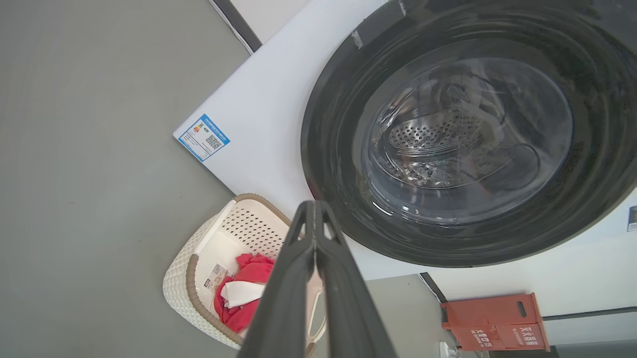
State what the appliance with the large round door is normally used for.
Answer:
Washing clothes
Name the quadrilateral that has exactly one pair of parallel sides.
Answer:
A trapezoid (trapezium in British English)
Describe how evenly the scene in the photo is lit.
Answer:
Fairly even, soft lighting
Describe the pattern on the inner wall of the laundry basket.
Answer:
It is covered in rows of small holes.
How far from the camera would you say the orange box at pixel x=492, y=323 is? I need it in centimeters. No need to be exact. Number only.
Answer:
116
